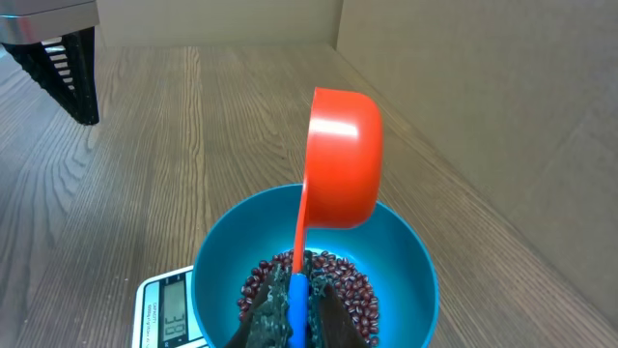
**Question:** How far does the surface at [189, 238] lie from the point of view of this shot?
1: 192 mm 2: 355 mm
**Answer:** 2: 355 mm

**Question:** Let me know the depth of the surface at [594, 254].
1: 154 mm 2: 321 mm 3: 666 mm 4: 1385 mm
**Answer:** 2: 321 mm

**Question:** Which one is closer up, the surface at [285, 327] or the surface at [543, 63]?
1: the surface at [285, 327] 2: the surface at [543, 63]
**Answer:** 1: the surface at [285, 327]

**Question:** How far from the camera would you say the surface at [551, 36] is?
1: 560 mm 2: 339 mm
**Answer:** 2: 339 mm

